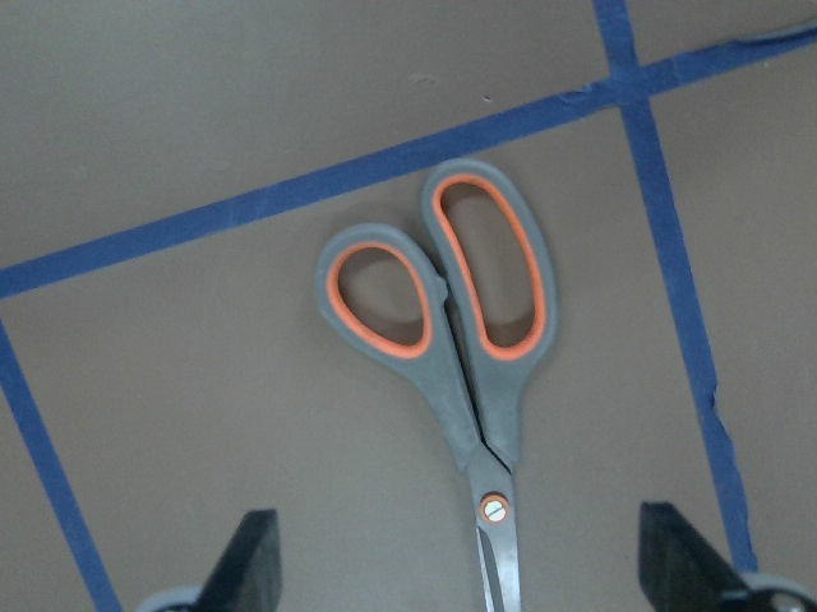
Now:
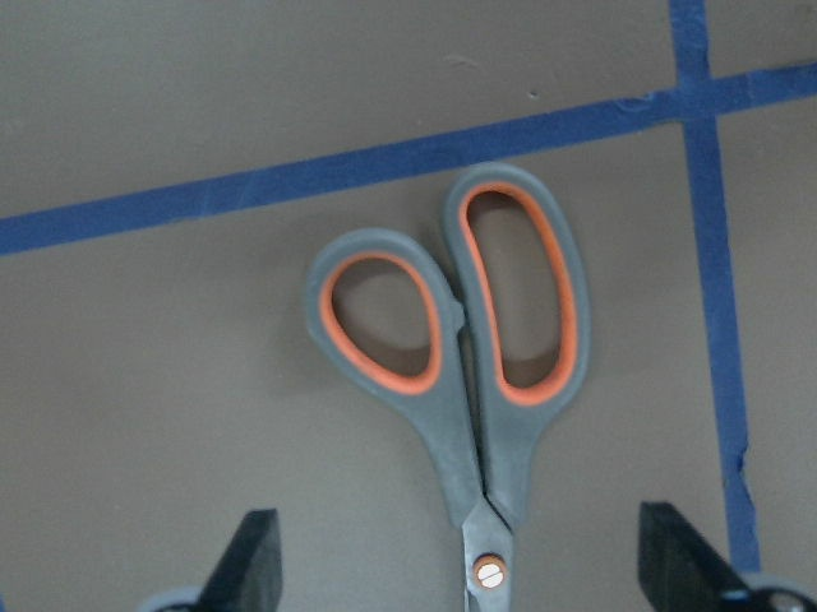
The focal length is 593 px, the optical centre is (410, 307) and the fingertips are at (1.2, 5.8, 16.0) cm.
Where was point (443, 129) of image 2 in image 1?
[415, 136]
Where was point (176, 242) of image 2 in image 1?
[211, 251]
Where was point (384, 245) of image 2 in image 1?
[375, 236]
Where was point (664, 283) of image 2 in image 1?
[621, 247]
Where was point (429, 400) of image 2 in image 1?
[425, 362]
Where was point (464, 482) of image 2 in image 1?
[463, 430]
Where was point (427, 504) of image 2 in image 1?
[435, 453]
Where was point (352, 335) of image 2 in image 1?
[358, 314]
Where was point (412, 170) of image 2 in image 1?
[394, 172]
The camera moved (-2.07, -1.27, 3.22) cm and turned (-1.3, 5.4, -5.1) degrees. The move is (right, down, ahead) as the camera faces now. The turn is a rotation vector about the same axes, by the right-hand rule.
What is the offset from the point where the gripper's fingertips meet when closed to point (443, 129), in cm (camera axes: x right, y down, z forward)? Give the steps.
Match in image 1: (415, 136)
Lens distortion: small
With the camera's turn undone = (415, 136) rotated by (1.3, -5.4, 5.1) degrees = (375, 120)
Shift in x = 375 - 443 = -68 px
Pixels from centre = 375 - 410 = -35 px
Depth = (focal length * move right - pixels from centre * move ahead) / shift = (593 * (-2.07) - (-35) * 3.22) / (-68) = (-1227.51 - (-112.7)) / (-68) = -1114.81 / (-68) = 16.4 cm
Right of the camera = (x - centre x) * depth / focal length = (443 - 410) * 16.4 / 593 = 0.9 cm
Down from the camera = (y - centre y) * depth / focal length = (129 - 307) * 16.4 / 593 = -4.9 cm
Offset = (right, down, depth) - fingertips = (0.9, -4.9, 16.4) - (1.2, 5.8, 16.0) = (-0.3, -10.7, 0.4) cm
Would the fingertips close on that exact spot? no
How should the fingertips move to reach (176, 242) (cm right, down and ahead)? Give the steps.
Match in image 1: (211, 251)
Lens distortion: small
With the camera's turn undone = (211, 251) rotated by (1.3, -5.4, 5.1) degrees = (153, 214)
Shift in y = 214 - 242 = -28 px
Pixels from centre = 214 - 307 = -93 px
Depth = (focal length * move down - pixels from centre * move ahead) / shift = (593 * (-1.27) - (-93) * 3.22) / (-28) = (-753.11 - (-299.46)) / (-28) = -453.65 / (-28) = 16.2 cm
Right of the camera = (x - centre x) * depth / focal length = (176 - 410) * 16.2 / 593 = -6.4 cm
Down from the camera = (y - centre y) * depth / focal length = (242 - 307) * 16.2 / 593 = -1.8 cm
Offset = (right, down, depth) - fingertips = (-6.4, -1.8, 16.2) - (1.2, 5.8, 16.0) = (-7.6, -7.6, 0.2) cm
Would the fingertips close on that exact spot? no
